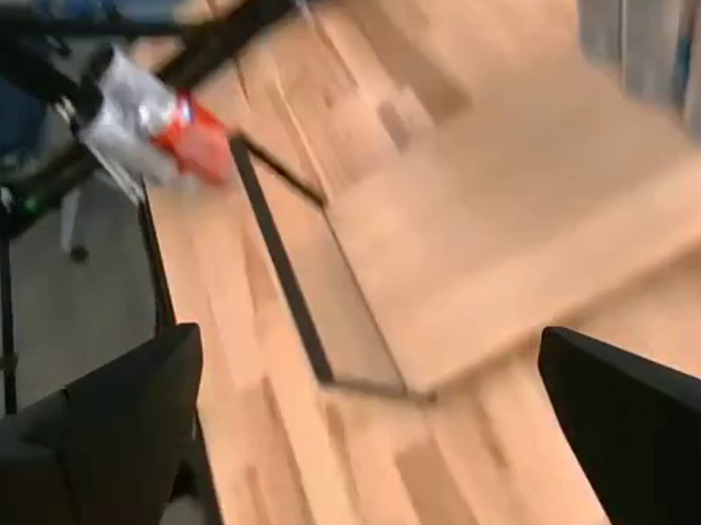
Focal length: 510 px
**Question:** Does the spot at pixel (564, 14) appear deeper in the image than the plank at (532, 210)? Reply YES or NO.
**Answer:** YES

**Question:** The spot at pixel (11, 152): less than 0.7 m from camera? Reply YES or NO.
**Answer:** NO

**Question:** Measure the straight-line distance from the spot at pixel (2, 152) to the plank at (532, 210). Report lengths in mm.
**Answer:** Roughly 1669 mm.

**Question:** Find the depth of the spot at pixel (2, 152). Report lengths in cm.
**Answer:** The spot at pixel (2, 152) sits about 151.4 cm away.

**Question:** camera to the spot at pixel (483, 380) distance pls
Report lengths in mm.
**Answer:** I'd estimate 417 mm.

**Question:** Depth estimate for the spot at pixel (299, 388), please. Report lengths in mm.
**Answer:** Roughly 489 mm from the viewpoint.

